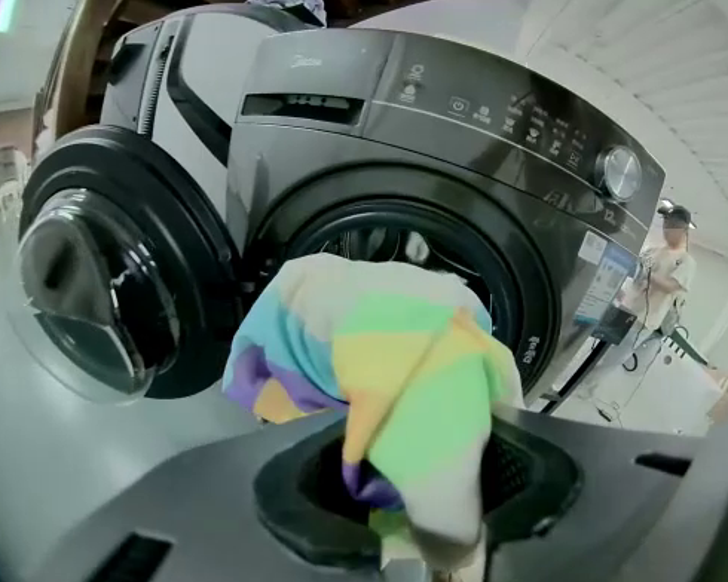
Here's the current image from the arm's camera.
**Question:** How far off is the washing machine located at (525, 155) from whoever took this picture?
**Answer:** Roughly 0.168 m.

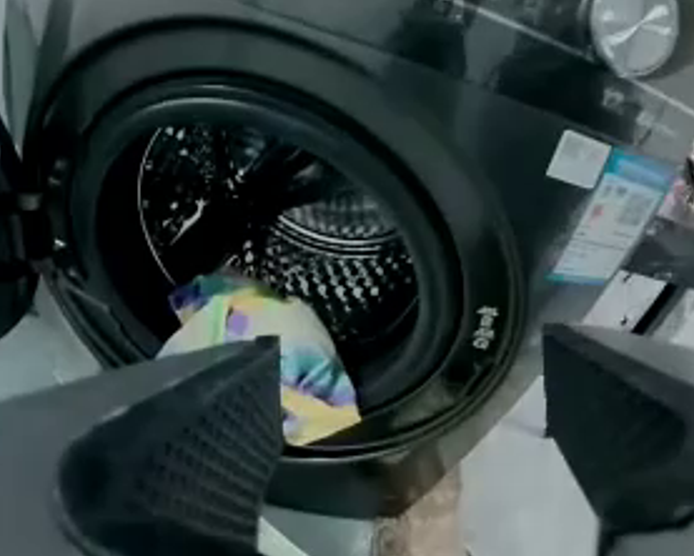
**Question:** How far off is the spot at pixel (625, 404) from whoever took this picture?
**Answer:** Roughly 0.063 m.

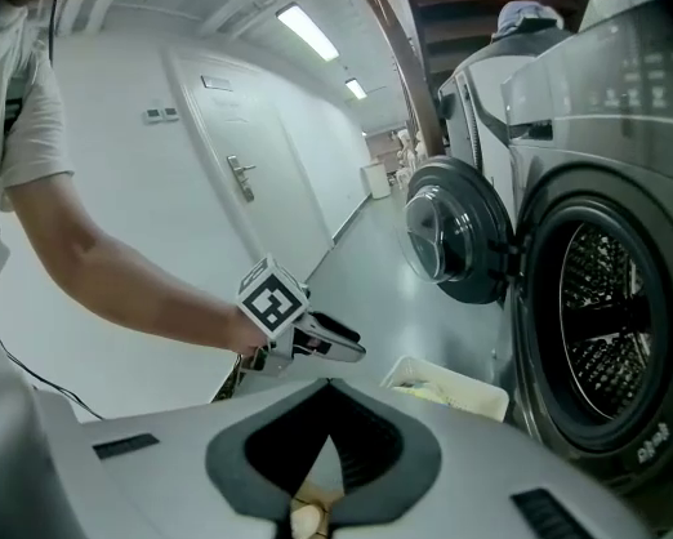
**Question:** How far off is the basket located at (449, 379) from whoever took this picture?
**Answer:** Roughly 0.518 m.

